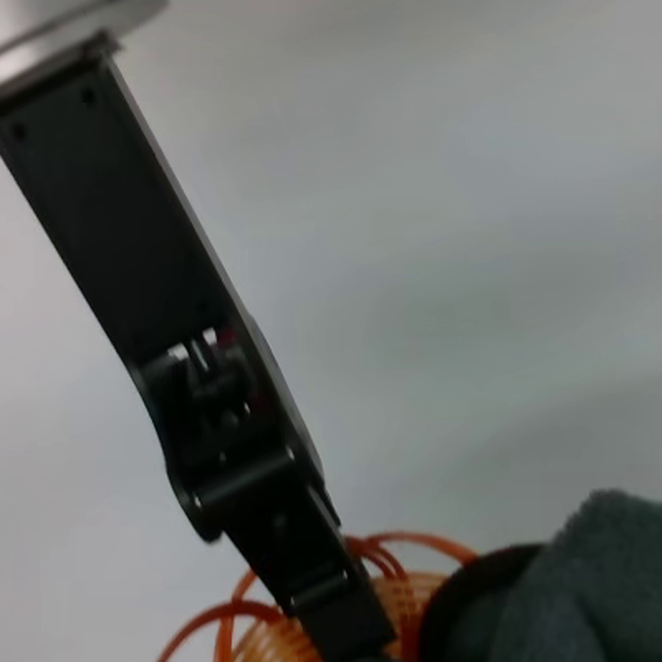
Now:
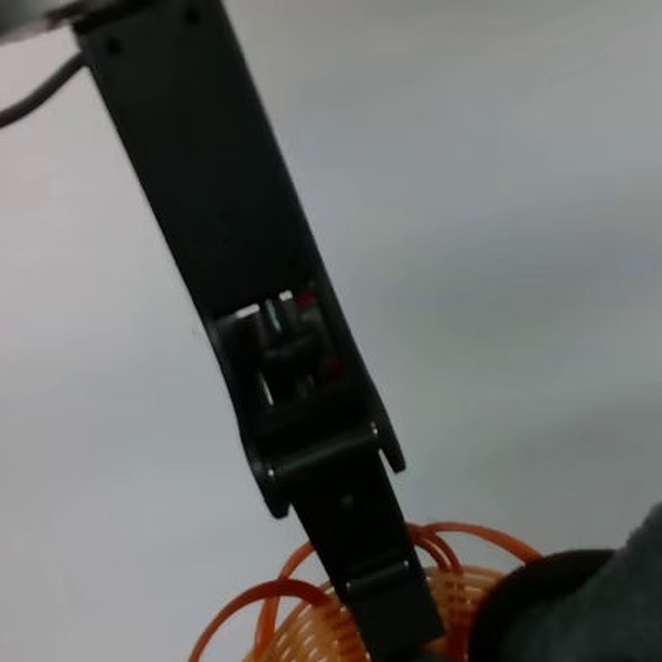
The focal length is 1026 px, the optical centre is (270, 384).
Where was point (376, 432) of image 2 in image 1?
[293, 456]
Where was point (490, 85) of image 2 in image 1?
[422, 104]
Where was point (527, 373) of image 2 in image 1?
[483, 378]
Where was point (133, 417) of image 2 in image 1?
[107, 457]
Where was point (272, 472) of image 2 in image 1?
[198, 502]
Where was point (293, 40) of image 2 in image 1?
[230, 79]
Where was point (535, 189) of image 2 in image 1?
[475, 200]
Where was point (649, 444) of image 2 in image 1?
[607, 435]
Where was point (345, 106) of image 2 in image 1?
[285, 137]
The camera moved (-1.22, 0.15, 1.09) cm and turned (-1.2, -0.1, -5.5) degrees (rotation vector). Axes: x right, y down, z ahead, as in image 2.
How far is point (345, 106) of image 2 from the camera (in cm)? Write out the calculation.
Match in image 1: (285, 137)
Lens distortion: small
Without the rotation = (285, 137) rotated by (1.2, 0.1, 5.5) degrees = (312, 117)
Shift in x = 312 - 345 = -33 px
Pixels from centre = 312 - 270 = 42 px
Depth = (focal length * move right - pixels from centre * move ahead) / shift = (1026 * (-1.22) - 42 * 1.09) / (-33) = (-1251.72 - 45.78) / (-33) = -1297.5 / (-33) = 39.3 cm
